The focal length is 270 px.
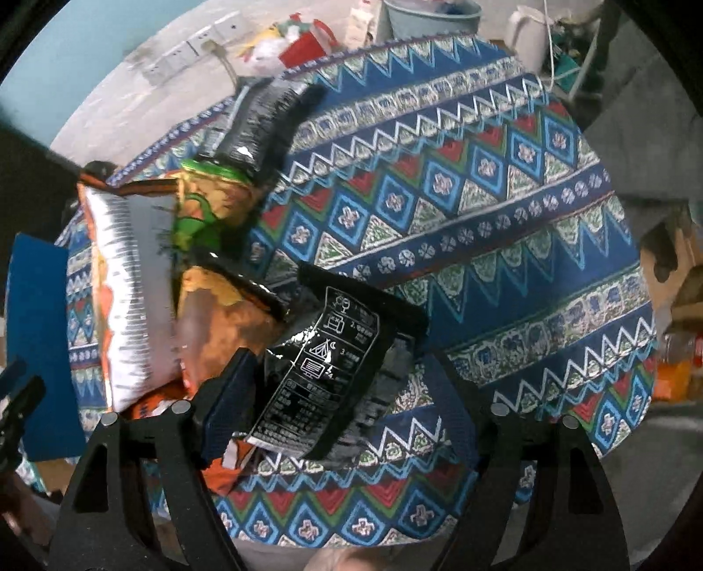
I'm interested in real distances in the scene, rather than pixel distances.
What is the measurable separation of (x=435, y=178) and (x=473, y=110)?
0.248 feet

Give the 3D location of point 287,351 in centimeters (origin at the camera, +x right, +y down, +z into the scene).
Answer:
(-2.1, 2.7, 10.4)

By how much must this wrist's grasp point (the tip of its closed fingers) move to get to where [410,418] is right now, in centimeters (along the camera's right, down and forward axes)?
(4.2, 4.5, 1.8)

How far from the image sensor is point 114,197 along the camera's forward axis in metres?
0.109

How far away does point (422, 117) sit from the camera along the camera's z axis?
0.180 m

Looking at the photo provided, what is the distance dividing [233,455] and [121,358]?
0.281ft

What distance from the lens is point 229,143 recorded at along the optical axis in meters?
0.182

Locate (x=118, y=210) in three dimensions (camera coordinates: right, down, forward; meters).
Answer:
(-0.124, -0.042, 0.110)

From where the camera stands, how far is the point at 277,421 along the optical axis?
10.3 centimetres

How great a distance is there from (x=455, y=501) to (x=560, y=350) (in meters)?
0.115

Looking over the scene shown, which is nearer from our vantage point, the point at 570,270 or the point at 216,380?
the point at 216,380

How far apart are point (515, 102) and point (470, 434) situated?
9.18 inches

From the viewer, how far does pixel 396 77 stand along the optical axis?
184mm

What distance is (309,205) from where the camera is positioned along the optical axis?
196mm

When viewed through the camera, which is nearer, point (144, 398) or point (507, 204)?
point (144, 398)

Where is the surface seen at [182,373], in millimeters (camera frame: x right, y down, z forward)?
(-99, 56, 144)

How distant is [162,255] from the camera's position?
0.133 meters

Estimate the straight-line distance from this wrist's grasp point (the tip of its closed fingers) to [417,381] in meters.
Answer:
0.057

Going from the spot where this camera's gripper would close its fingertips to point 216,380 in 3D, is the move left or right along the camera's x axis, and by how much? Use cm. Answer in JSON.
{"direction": "left", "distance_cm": 4.5}

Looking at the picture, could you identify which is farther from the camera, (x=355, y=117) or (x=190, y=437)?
(x=355, y=117)

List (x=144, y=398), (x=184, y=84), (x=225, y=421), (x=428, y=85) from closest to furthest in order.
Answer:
1. (x=225, y=421)
2. (x=144, y=398)
3. (x=428, y=85)
4. (x=184, y=84)

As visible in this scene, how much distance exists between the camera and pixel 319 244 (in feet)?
0.622

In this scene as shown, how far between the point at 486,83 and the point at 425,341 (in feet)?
0.720

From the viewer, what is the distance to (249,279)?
0.147 meters

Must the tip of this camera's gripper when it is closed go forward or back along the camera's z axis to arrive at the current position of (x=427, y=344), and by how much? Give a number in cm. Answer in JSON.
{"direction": "forward", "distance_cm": 2.9}

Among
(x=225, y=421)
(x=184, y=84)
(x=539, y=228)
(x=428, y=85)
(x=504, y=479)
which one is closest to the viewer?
(x=504, y=479)

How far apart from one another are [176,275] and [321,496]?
6.52 inches
